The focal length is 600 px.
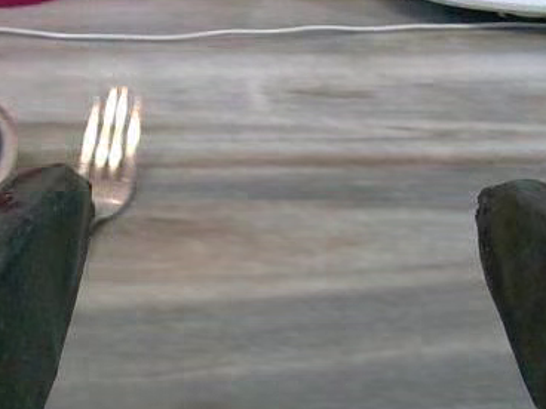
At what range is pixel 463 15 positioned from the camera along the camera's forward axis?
457 millimetres

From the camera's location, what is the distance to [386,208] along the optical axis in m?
0.242

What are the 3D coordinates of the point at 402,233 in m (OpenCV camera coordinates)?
(0.048, 0.010, 0.229)

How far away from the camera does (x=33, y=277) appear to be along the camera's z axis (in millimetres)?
74

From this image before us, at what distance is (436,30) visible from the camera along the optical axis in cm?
42.8

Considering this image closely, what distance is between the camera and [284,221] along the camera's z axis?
23.1cm

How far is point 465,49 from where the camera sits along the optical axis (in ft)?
1.308

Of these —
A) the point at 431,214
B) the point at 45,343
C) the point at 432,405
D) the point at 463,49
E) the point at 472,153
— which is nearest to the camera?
the point at 45,343

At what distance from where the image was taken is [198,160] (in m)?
0.264

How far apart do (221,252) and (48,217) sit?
0.446ft

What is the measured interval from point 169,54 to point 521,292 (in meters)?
0.312

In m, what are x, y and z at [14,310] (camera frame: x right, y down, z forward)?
(-0.030, 0.012, 0.069)

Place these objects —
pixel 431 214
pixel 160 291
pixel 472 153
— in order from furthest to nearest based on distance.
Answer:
pixel 472 153 → pixel 431 214 → pixel 160 291

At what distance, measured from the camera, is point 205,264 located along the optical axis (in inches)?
8.20

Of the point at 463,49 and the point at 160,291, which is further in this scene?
the point at 463,49

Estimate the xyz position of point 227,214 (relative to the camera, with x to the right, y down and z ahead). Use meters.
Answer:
(-0.018, 0.003, 0.233)

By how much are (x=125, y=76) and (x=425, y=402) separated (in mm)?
244

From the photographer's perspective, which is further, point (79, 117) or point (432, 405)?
point (79, 117)

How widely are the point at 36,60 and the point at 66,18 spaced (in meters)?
0.081

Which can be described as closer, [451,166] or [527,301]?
[527,301]

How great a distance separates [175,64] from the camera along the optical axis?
0.355 meters

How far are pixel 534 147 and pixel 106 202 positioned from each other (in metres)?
0.199

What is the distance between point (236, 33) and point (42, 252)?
0.348m
